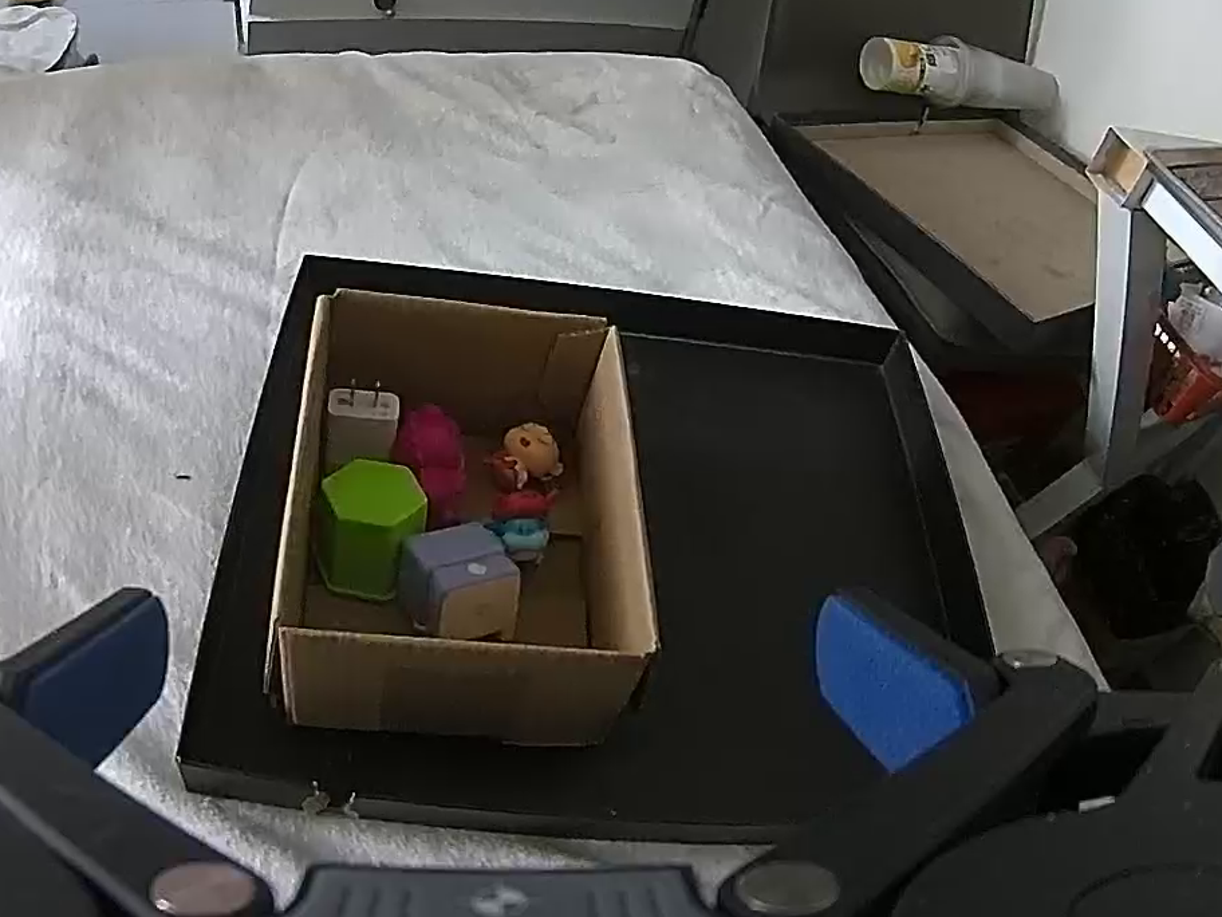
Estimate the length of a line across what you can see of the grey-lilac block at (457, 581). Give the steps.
Real size ≈ 5.7 cm
Edges: (398, 581), (520, 581)
Size in the image = 520 - 398 = 122 px
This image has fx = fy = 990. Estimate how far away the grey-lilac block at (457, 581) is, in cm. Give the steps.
Depth = focal length × real size / size in the image = 990 × 5.7 / 122 = 46.3 cm
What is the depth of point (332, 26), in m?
1.83
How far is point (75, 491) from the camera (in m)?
0.51
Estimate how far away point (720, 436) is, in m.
0.61
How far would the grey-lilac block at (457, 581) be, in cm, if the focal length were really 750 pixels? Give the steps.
Depth = focal length × real size / size in the image = 750 × 5.7 / 122 = 35.0 cm
